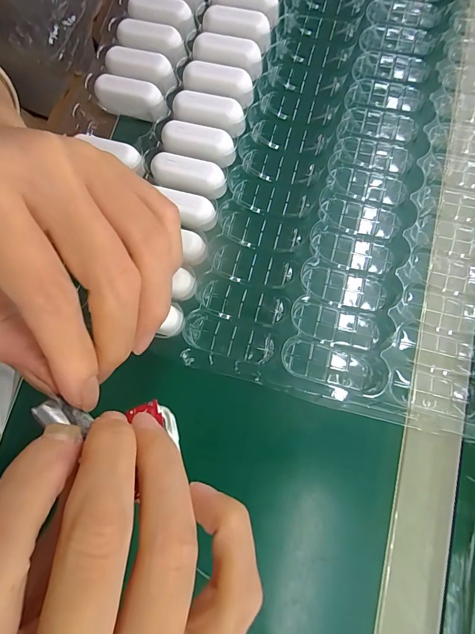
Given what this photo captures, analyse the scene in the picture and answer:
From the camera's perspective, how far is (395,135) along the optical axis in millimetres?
295

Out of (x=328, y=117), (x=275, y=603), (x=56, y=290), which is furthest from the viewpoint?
(x=328, y=117)

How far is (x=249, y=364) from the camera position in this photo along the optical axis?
0.905 feet

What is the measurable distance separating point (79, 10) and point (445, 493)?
959 mm

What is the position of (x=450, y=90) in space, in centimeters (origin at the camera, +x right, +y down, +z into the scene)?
(18.7, -20.1, 29.6)

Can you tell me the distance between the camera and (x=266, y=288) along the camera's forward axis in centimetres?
28.5

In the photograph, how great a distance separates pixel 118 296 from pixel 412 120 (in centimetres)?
31.1

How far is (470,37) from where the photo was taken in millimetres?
302

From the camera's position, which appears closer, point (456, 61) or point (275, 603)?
point (275, 603)

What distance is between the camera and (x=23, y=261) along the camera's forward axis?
0.344 feet

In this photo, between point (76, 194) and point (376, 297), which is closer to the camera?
point (76, 194)

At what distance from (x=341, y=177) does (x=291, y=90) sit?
9.5 cm

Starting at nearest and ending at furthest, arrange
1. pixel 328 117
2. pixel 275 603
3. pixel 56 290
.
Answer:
pixel 56 290 < pixel 275 603 < pixel 328 117

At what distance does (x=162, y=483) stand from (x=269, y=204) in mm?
244

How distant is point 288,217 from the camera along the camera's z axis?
292 millimetres

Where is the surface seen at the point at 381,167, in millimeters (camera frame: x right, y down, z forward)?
(124, -131, 294)

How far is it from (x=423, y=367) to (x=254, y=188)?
197mm

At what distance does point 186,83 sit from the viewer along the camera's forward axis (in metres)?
0.29

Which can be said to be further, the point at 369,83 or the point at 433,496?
the point at 369,83

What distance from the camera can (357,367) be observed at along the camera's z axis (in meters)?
0.27

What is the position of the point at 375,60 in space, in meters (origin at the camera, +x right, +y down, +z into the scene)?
(0.126, -0.235, 0.303)

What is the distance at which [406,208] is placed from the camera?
0.29 meters

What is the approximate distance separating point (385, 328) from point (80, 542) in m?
0.25
